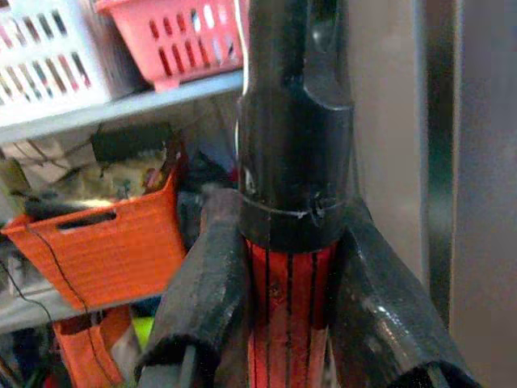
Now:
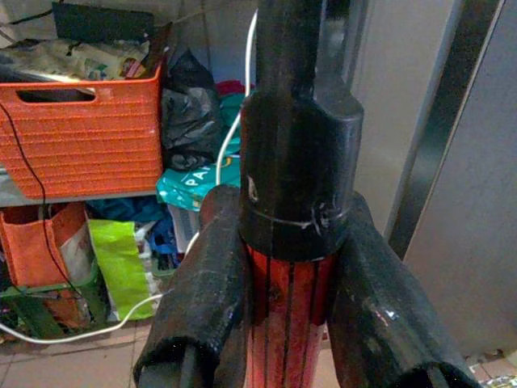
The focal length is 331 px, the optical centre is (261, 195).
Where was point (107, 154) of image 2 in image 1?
[135, 262]
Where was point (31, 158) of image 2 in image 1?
[70, 276]
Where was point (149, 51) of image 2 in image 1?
[166, 158]
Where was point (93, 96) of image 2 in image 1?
[115, 215]
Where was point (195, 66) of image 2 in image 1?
[206, 164]
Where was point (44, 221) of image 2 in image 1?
[95, 327]
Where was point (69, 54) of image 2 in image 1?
[102, 176]
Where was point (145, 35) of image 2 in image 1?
[163, 143]
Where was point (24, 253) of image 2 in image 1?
[80, 360]
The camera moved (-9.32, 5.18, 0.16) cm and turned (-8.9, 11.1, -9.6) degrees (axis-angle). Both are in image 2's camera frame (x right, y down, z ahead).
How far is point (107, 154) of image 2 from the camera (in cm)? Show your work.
In image 1: (135, 262)
Lens distortion: small
Corrected for the turn = (135, 262) rotated by (8.9, -11.1, 9.6) degrees = (51, 185)
Disparity in x = 51 - 107 = -56 px
Pixels from centre = 51 - 261 = -210 px
Depth = (focal length * move right - pixels from centre * move ahead) / disparity = (331 * (-9.32) - (-210) * 0.16) / (-56) = (-3084.92 - (-33.6)) / (-56) = -3051.32 / (-56) = 54.5 cm
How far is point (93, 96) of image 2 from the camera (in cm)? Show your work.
In image 1: (115, 215)
Lens distortion: small
Corrected for the turn = (115, 215) rotated by (8.9, -11.1, 9.6) degrees = (32, 129)
Disparity in x = 32 - 93 = -61 px
Pixels from centre = 32 - 261 = -229 px
Depth = (focal length * move right - pixels from centre * move ahead) / disparity = (331 * (-9.32) - (-229) * 0.16) / (-61) = (-3084.92 - (-36.64)) / (-61) = -3048.28 / (-61) = 50.0 cm
